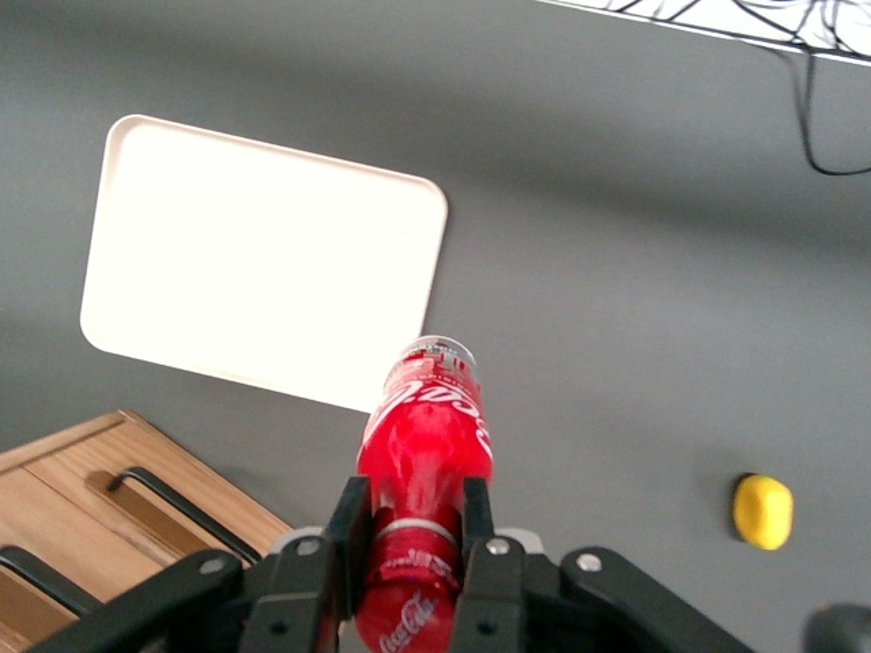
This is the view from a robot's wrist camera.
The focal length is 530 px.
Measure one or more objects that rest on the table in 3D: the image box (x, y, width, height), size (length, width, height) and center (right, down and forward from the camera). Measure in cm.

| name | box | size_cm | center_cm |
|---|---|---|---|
| yellow object | [734, 475, 59, 76] | [7.4, 4.6, 4.3] | [36.4, 20.4, 57.9] |

